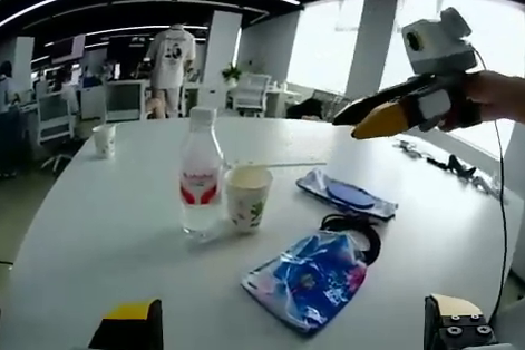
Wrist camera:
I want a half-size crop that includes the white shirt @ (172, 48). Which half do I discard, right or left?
Right

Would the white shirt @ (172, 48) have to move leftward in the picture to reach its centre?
No

